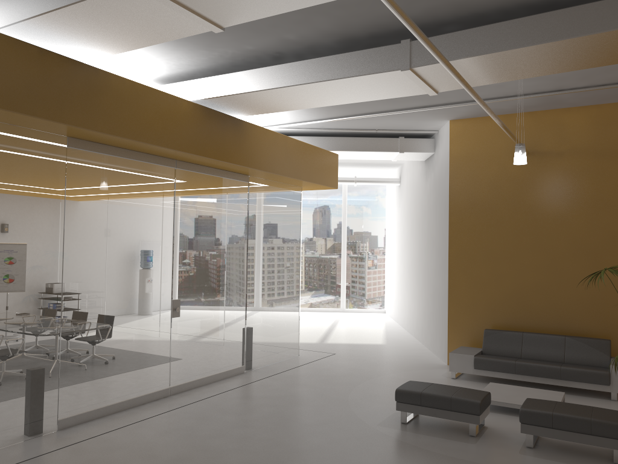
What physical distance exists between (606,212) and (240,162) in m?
5.87

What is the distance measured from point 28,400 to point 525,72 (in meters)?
6.39

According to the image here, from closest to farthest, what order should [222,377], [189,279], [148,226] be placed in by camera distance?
[148,226]
[189,279]
[222,377]

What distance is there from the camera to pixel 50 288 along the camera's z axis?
5858mm

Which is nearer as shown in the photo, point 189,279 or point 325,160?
point 189,279

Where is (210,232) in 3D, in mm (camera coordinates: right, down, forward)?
(-1498, 14, 8176)

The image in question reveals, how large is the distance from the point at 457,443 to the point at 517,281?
423cm

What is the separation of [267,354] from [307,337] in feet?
10.6

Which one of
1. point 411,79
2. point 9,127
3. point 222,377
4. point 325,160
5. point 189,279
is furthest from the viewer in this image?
point 325,160

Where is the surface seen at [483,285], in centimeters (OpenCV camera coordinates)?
(310, 95, 950)

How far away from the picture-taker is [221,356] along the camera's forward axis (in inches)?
330

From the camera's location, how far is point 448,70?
16.5 feet

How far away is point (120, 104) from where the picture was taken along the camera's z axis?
19.9 ft

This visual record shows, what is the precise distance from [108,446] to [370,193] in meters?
13.6

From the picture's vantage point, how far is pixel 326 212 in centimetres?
1796

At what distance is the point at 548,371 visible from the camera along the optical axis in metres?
7.93

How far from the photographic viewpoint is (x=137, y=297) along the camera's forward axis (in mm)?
6937

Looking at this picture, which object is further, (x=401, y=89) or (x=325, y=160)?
(x=325, y=160)

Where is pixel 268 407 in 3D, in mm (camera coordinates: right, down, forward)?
(-529, 2278, 6953)

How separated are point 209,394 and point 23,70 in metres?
4.72

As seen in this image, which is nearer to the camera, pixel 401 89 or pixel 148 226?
pixel 401 89

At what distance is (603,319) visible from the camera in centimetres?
855

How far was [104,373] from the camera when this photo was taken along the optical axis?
21.3 feet
